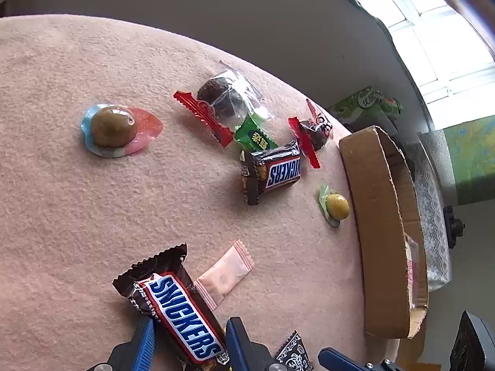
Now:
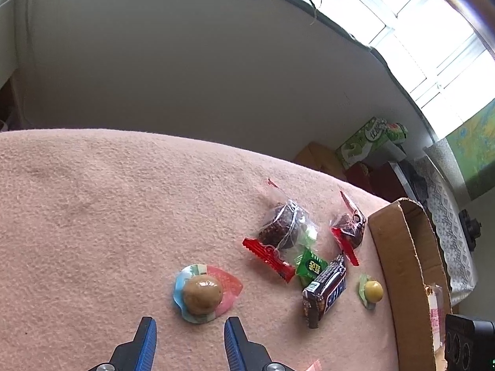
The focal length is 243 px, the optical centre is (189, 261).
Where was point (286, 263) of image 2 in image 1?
[223, 125]
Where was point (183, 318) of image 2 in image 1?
[86, 148]
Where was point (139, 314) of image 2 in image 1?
[41, 140]
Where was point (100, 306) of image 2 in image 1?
[8, 131]
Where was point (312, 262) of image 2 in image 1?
[257, 134]
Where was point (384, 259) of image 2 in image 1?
[354, 184]
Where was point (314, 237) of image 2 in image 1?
[263, 117]
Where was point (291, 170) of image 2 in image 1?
[253, 69]
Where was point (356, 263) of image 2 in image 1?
[316, 165]
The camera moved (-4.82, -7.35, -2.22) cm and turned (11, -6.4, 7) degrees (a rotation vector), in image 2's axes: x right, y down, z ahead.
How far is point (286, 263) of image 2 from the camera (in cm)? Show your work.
In image 1: (223, 125)
Lens distortion: too large to triangulate
Depth by eye: about 19.1 cm
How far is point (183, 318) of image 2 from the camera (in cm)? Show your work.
In image 1: (86, 148)
Lens distortion: too large to triangulate
Depth by eye: about 16.3 cm
